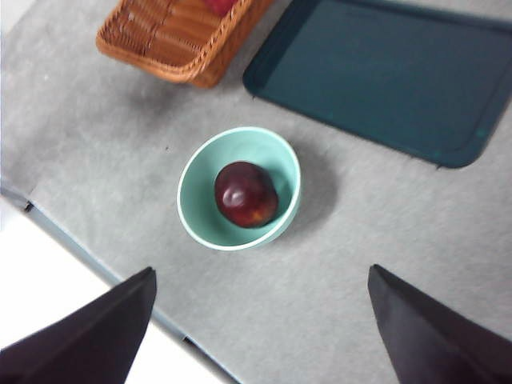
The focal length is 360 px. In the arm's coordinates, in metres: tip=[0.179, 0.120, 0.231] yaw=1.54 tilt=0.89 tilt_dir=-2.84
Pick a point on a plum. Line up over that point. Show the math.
Plum: pixel (246, 196)
Where the gripper would land: (355, 331)
Error right in the picture: about -0.076 m
Error up in the picture: about 0.108 m
Picture right, in the arm's axes = (cos(yaw), sin(yaw)) = (cos(1.54), sin(1.54)) = (0.031, 1.000)
Picture up, in the arm's axes = (-sin(yaw), cos(yaw)) = (-1.000, 0.031)
Move = error right * picture right + error up * picture up = -0.076 * (0.031, 1.000) + 0.108 * (-1.000, 0.031) = (-0.110, -0.073) m
New position = tip + move = (0.179, 0.120) + (-0.110, -0.073) = (0.069, 0.047) m
Length of the move = sqrt((-0.110)^2 + (-0.073)^2) = 0.132 m
Lined up to begin with (within 0.02 m)? 0.132 >= 0.02, so no
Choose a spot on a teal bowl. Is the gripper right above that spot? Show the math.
Teal bowl: pixel (258, 146)
Where the gripper would land: (355, 331)
Error right in the picture: about -0.071 m
Error up in the picture: about 0.169 m
Picture right, in the arm's axes = (cos(yaw), sin(yaw)) = (cos(1.54), sin(1.54)) = (0.031, 1.000)
Picture up, in the arm's axes = (-sin(yaw), cos(yaw)) = (-1.000, 0.031)
Move = error right * picture right + error up * picture up = -0.071 * (0.031, 1.000) + 0.169 * (-1.000, 0.031) = (-0.171, -0.066) m
New position = tip + move = (0.179, 0.120) + (-0.171, -0.066) = (0.008, 0.054) m
Length of the move = sqrt((-0.171)^2 + (-0.066)^2) = 0.183 m
Lined up (within 0.02 m)? 0.183 >= 0.02, so no
